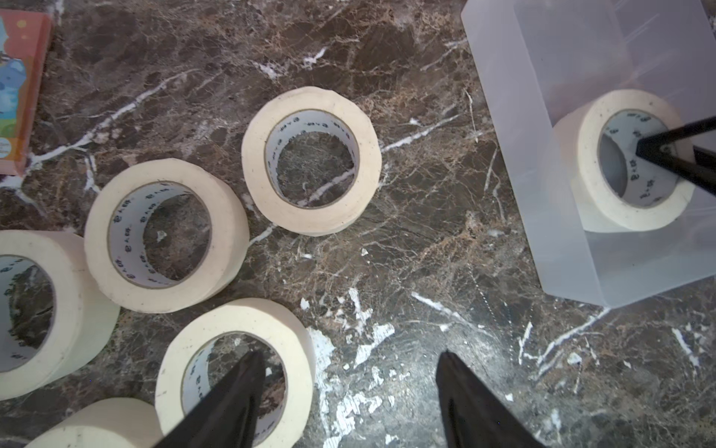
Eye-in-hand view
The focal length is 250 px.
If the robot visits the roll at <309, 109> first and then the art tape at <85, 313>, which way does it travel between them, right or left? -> Left
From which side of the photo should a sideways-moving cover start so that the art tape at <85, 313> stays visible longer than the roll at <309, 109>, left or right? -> Right
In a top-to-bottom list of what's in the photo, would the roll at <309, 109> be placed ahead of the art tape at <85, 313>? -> Yes
